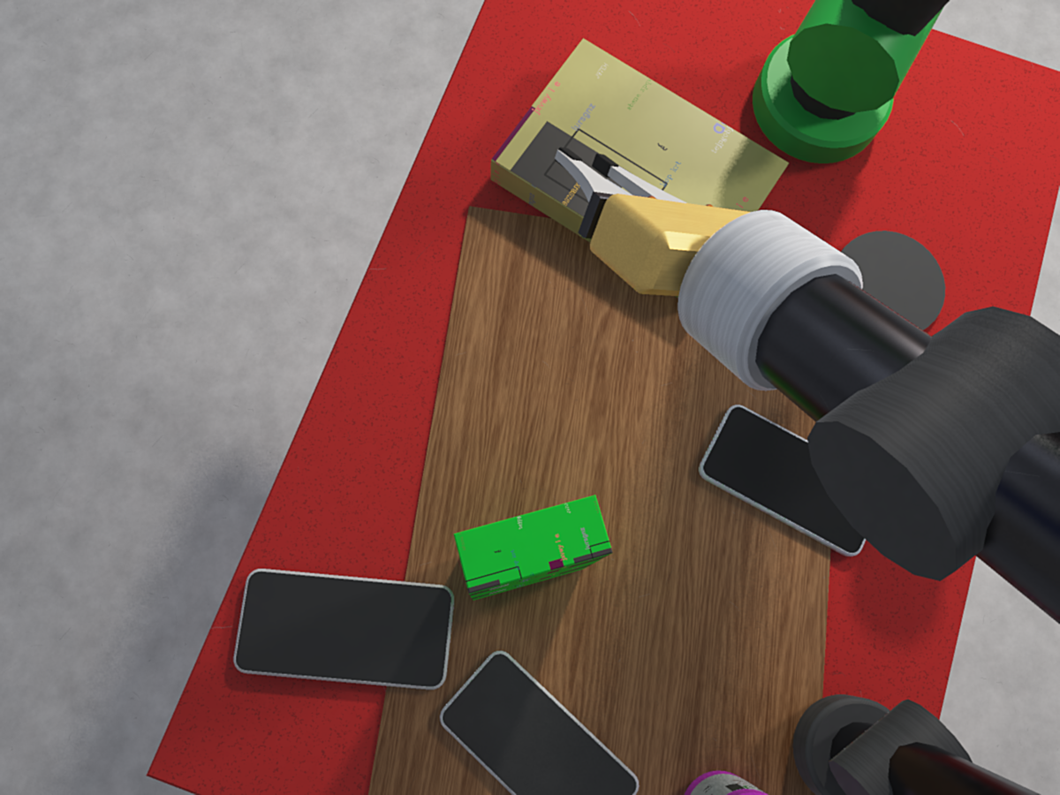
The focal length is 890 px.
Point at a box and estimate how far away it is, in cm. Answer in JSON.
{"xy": [533, 547], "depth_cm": 53.4}
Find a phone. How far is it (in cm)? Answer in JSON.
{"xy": [776, 478], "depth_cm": 71.9}
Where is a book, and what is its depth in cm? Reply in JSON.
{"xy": [632, 138], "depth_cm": 75.7}
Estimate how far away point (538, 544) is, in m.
0.535
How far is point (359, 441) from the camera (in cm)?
72.1
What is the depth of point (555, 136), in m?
0.754
